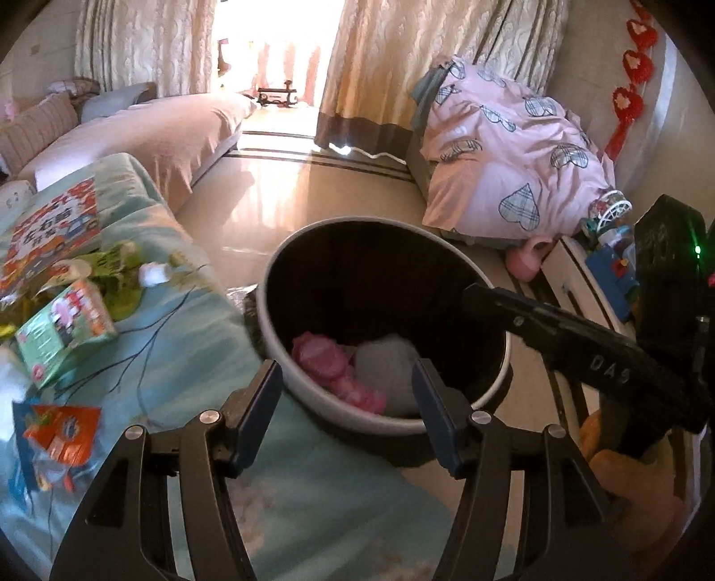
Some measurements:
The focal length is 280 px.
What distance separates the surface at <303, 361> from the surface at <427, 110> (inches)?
60.2 in.
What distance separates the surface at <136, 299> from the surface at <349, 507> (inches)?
8.5 in.
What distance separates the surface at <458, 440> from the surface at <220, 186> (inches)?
54.9 in.
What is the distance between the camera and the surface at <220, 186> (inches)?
46.2 in.
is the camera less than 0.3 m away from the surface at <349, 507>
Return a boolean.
True
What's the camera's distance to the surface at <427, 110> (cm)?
121.9 cm.
